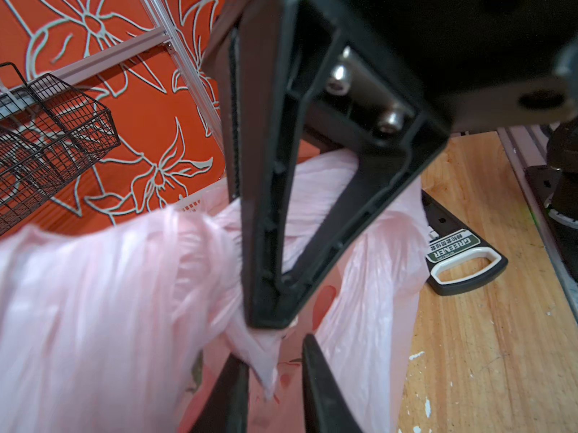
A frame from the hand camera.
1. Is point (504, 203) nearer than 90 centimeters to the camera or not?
yes
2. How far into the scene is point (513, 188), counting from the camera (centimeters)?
It's roughly 40.5 centimeters from the lens.
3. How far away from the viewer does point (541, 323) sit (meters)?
About 0.282 meters.
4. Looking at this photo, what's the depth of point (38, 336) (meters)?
It's about 0.047 meters away.
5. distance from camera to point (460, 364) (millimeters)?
Close to 280 millimeters.
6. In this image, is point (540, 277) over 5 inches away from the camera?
yes
